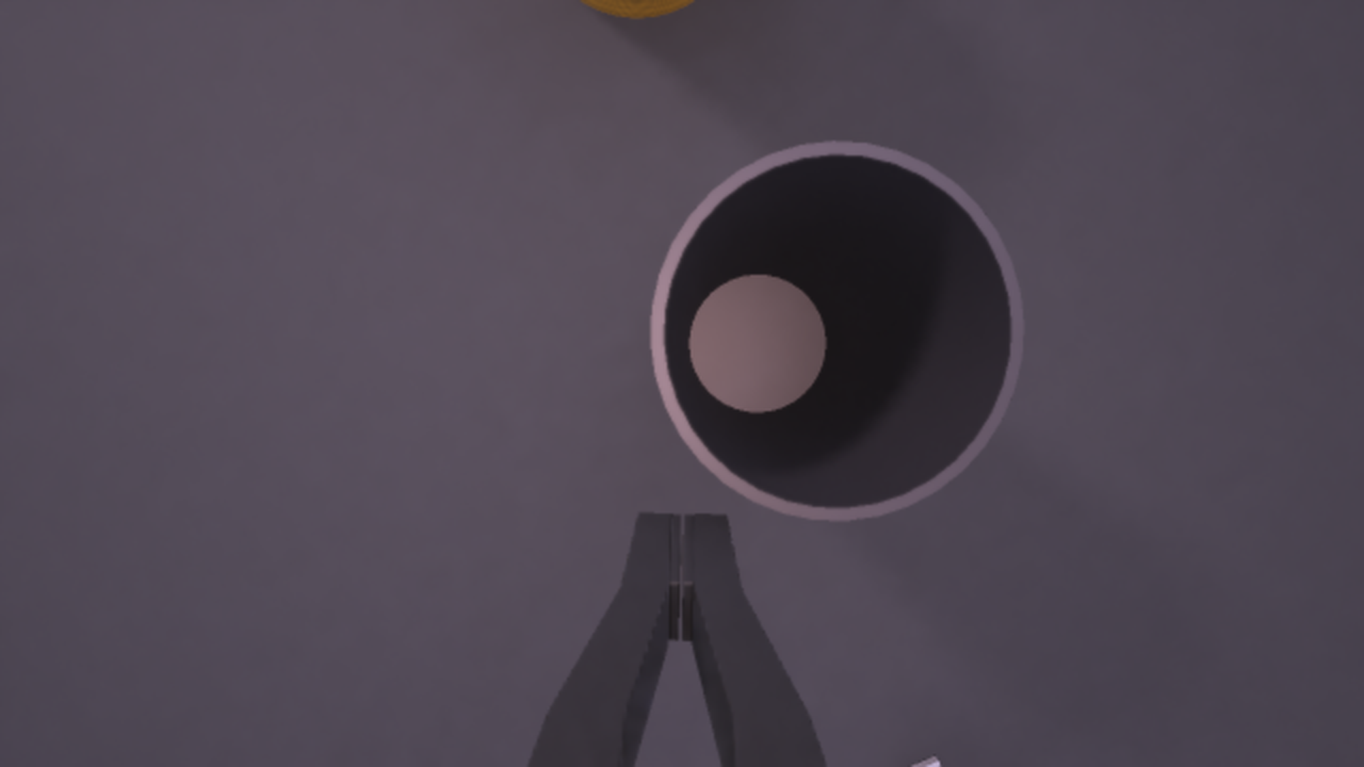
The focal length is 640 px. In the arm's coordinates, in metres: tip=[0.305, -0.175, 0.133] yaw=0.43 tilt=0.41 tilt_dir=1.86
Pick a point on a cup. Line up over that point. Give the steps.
Cup: pixel (836, 331)
Going straight down, the gripper lands at: (669, 476)
Error right in the picture: about 0.063 m
Error up in the picture: about 0.060 m
Picture right, in the arm's axes = (cos(yaw), sin(yaw)) = (cos(0.43), sin(0.43)) = (0.909, 0.417)
Picture up, in the arm's axes = (-sin(yaw), cos(yaw)) = (-0.417, 0.909)
Move = error right * picture right + error up * picture up = 0.063 * (0.909, 0.417) + 0.060 * (-0.417, 0.909) = (0.032, 0.081) m
New position = tip + move = (0.305, -0.175) + (0.032, 0.081) = (0.337, -0.094) m
Distance to move = sqrt(0.032^2 + 0.081^2) = 0.087 m
Already lined up (within 0.02 m)? 0.087 >= 0.02, so no
